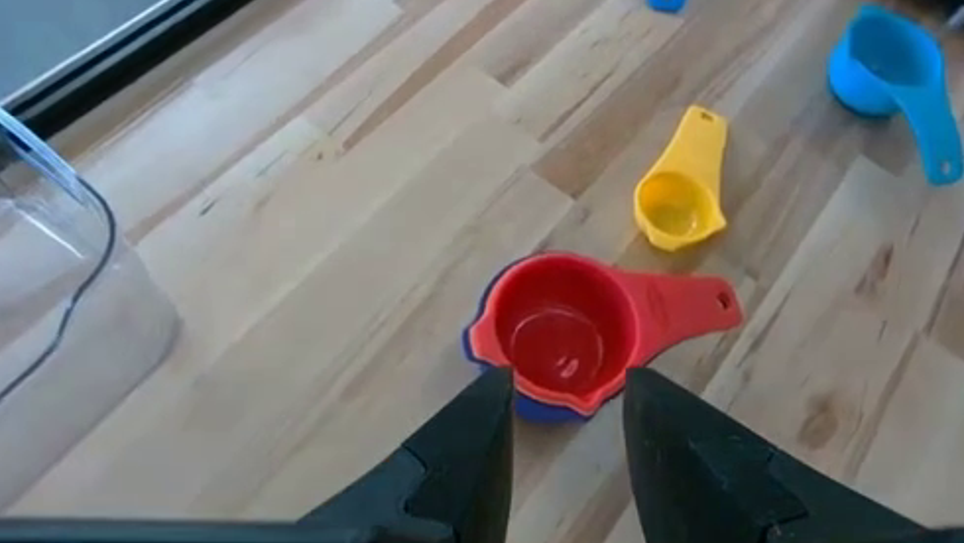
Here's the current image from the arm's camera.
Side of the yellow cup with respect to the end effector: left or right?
right
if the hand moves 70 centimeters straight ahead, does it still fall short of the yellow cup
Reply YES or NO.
NO
